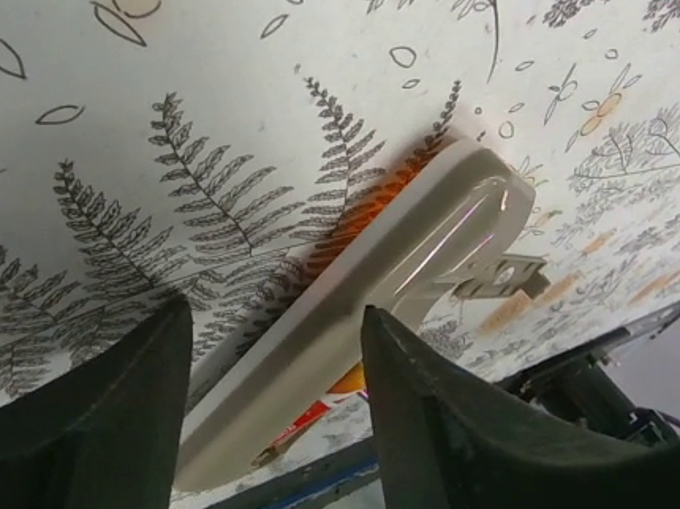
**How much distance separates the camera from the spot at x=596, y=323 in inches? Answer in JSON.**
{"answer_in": 20.4}

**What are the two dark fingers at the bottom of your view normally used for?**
They are used for gripping and holding objects.

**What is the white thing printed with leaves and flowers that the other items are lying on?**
A patterned covering or surface

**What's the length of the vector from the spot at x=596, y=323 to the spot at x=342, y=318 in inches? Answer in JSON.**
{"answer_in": 16.5}

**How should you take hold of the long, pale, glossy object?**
Gently, across its narrow width

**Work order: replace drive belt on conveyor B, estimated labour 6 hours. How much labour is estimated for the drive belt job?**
6 hours

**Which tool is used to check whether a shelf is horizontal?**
A spirit level

